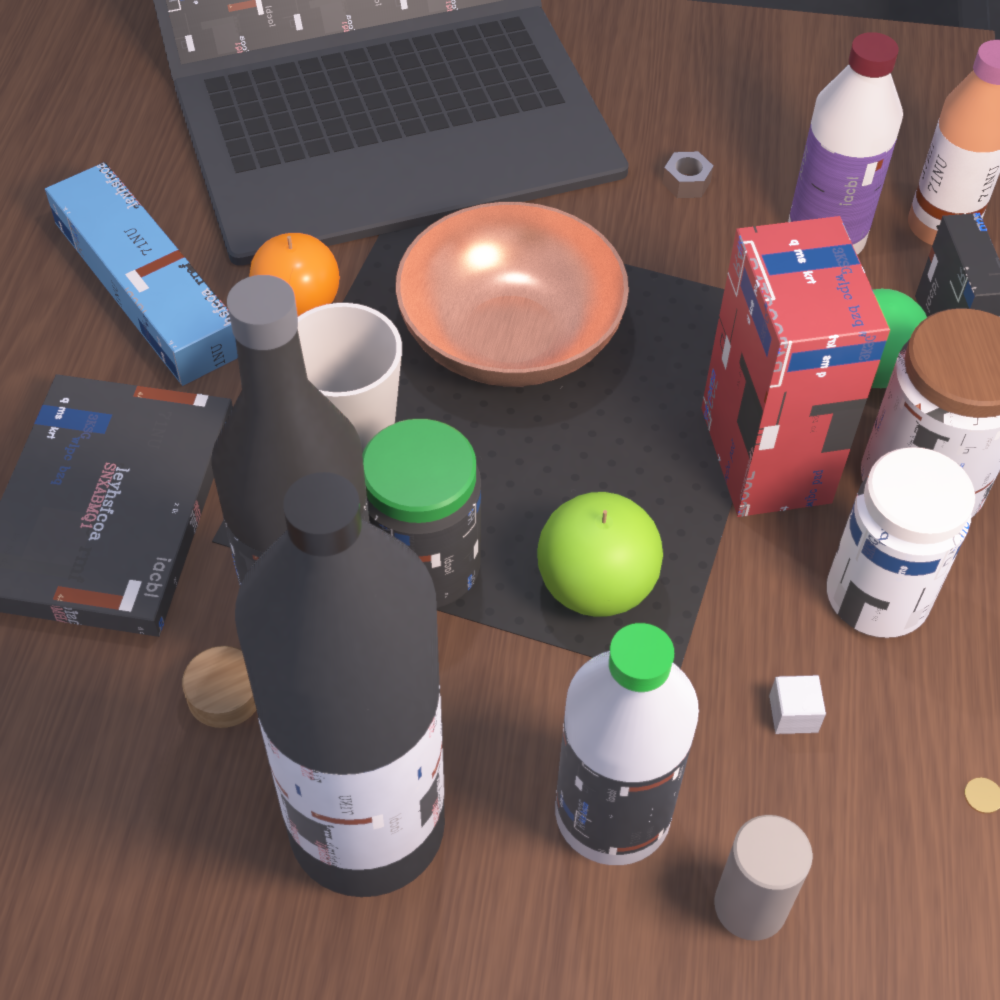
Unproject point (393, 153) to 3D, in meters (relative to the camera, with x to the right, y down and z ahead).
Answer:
(-0.081, -0.263, 1.154)

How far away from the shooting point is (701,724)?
2.926ft

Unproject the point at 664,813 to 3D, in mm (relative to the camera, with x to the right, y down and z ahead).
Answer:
(87, 166, 805)

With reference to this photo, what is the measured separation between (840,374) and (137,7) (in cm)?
72.3

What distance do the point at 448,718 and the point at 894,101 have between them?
506 mm

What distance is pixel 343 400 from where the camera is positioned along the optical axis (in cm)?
89.6

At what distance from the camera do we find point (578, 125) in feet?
3.85

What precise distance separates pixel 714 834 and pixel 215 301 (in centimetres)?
48.4

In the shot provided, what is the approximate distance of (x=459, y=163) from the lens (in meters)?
1.15

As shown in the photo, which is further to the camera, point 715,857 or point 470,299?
point 470,299

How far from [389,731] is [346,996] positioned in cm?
19.8

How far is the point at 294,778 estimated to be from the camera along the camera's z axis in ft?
2.37

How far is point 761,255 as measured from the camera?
2.877 ft

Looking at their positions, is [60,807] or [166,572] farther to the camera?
[166,572]

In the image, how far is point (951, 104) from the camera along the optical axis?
1.04 meters

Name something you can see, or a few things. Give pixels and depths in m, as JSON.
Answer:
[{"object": "bottle", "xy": [347, 691], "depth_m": 0.638}]

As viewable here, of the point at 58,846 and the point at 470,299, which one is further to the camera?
the point at 470,299

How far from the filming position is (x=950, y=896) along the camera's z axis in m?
0.83
